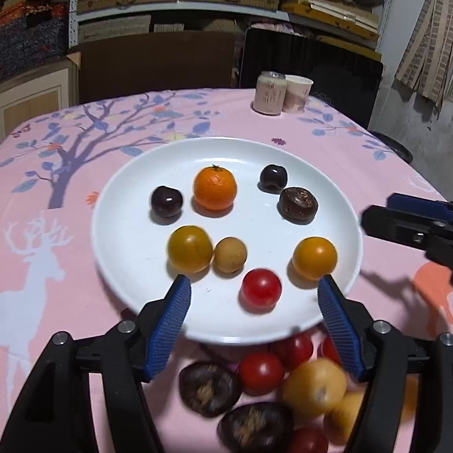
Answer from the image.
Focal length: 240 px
Between the paper cup at (297, 90) and the dark fruit at (210, 390), the one lying at greater depth is the paper cup.
The vector from the orange at (214, 184) to the white plate at (129, 242) has a length of 4 inches.
The camera's distance to the white plate at (129, 242) comes out to 8 inches.
